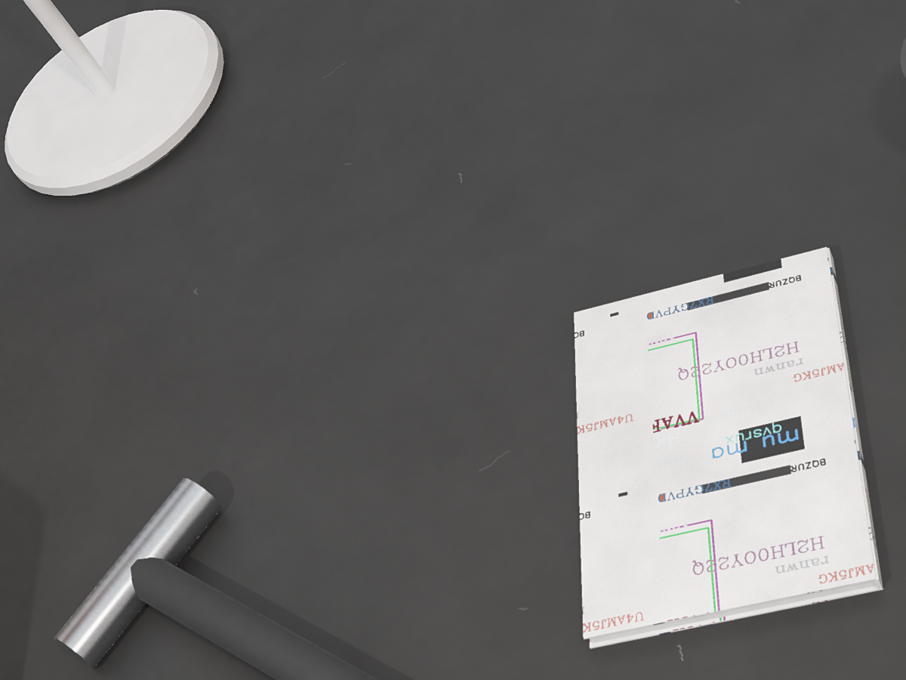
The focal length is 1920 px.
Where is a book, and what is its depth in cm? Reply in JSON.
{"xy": [719, 452], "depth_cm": 93.6}
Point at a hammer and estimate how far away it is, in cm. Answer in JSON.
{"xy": [189, 601], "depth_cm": 99.3}
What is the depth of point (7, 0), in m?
1.498
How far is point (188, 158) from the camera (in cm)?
127.6
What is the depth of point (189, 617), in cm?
99.1
